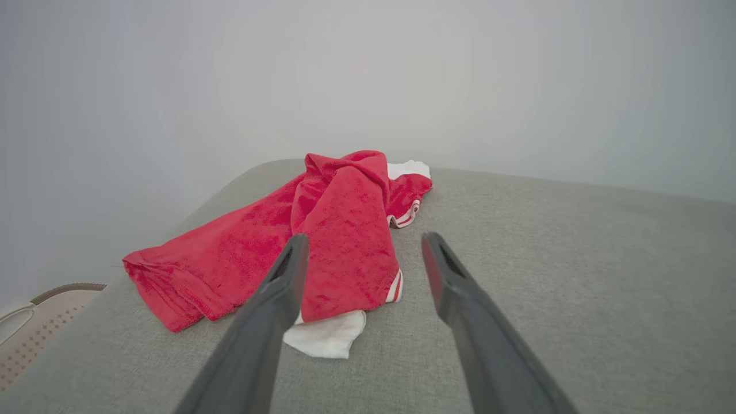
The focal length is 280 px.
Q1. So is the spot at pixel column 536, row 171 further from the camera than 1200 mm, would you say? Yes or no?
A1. No.

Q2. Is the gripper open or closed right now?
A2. It's open

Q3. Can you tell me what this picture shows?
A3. A gripper's two dark fingers point toward a crumpled red cloth with white parts lying on a grey surface, with part of a beige item with small holes at the left edge.

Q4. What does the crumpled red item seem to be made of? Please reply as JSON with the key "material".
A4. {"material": "soft fabric"}

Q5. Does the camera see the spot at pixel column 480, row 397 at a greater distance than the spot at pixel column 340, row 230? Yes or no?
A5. No.

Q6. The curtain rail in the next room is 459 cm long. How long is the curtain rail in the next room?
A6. 459 cm

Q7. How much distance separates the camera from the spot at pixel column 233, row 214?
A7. About 320 mm.

